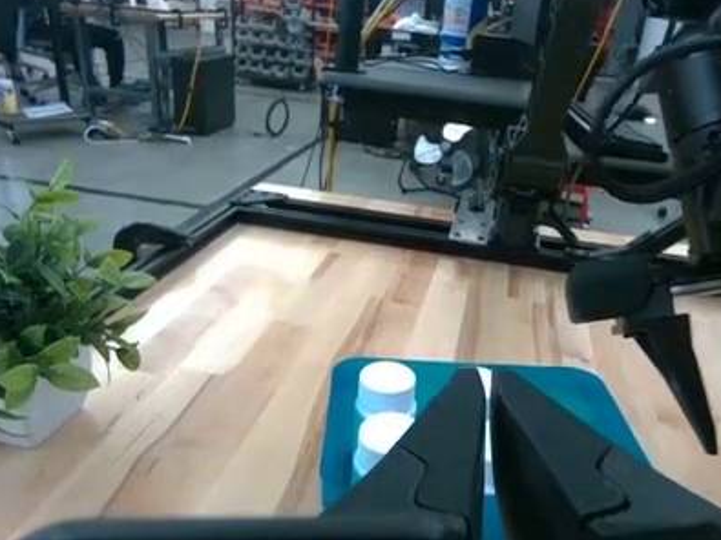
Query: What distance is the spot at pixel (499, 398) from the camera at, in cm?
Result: 8.9 centimetres
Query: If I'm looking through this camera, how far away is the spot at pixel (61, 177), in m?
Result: 0.418 metres
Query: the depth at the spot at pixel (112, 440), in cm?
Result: 42.1 centimetres
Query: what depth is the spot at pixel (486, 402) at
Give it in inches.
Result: 3.5 inches
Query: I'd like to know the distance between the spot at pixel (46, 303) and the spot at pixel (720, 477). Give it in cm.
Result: 47.5 centimetres
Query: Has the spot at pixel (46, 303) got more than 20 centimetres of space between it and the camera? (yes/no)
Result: Yes
